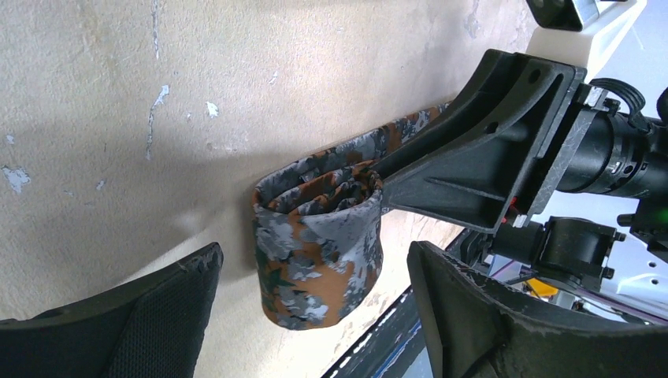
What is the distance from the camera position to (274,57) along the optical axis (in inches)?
6.54

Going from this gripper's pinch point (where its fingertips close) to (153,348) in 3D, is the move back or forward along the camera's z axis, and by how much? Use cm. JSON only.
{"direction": "back", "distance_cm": 5.4}

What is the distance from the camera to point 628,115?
0.209 metres

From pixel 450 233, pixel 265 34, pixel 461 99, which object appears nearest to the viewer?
pixel 265 34

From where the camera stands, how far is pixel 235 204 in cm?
17.2

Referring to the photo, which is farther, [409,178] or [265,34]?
[409,178]

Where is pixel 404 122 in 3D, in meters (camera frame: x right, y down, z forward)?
(0.051, -0.054, 0.263)

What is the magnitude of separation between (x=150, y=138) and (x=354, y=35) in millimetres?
131

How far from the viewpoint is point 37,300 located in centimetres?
12.0

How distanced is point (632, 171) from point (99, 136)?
28.1 centimetres

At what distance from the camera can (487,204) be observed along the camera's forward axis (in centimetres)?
20.8

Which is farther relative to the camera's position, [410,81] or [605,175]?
[410,81]

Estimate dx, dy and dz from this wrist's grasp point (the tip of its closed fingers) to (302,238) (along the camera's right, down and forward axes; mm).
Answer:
(-8, -5, 3)

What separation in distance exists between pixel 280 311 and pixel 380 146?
131mm

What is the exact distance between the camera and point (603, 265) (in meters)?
0.394

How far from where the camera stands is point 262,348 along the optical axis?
0.708 feet

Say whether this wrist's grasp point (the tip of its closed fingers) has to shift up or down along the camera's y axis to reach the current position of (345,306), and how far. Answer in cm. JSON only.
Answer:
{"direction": "down", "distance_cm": 3.4}

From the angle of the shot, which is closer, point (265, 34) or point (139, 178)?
point (139, 178)

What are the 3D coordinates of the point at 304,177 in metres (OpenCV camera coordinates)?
(-0.020, -0.008, 0.194)

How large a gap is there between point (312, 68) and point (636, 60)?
617 millimetres

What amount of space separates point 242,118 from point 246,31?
0.039 m

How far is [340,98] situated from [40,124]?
0.145 meters

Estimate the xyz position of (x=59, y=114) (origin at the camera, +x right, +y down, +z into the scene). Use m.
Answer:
(-0.093, -0.026, 0.111)

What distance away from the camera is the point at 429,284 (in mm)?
134

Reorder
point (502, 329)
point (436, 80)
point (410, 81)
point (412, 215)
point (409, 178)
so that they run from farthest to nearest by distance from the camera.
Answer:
point (412, 215)
point (436, 80)
point (410, 81)
point (409, 178)
point (502, 329)

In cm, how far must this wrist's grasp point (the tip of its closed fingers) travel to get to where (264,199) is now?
4.3

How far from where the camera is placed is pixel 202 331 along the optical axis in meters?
0.129
